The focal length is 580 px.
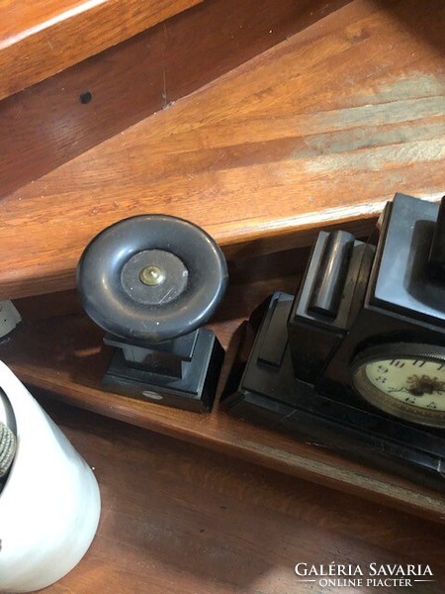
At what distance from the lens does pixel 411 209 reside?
505 mm

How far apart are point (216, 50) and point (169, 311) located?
38 cm

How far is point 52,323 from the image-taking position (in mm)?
887

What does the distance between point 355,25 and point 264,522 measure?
75cm

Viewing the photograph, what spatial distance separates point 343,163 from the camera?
0.72 m

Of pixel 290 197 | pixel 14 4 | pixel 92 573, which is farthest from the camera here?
pixel 92 573

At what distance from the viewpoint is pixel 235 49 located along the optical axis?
765mm

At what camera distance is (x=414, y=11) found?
84cm

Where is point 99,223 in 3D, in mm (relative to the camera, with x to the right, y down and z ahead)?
(-145, -87, 679)

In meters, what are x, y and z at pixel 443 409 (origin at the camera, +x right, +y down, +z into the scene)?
(0.25, 0.13, 0.65)

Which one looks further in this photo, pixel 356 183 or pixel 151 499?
pixel 151 499

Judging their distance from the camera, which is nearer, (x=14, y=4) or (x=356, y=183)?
(x=14, y=4)

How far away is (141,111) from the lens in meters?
0.74

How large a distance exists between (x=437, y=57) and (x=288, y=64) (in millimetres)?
210

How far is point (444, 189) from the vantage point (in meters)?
0.71

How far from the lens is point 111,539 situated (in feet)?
2.91

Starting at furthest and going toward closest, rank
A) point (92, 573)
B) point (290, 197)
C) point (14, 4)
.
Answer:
point (92, 573) → point (290, 197) → point (14, 4)

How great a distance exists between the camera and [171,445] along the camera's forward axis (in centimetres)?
96

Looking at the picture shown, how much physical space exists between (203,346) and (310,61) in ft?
1.37

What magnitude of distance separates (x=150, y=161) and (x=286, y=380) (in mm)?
325

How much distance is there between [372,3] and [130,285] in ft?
1.92

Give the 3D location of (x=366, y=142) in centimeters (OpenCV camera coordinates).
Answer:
(18, -20, 74)

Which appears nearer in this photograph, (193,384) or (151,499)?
(193,384)
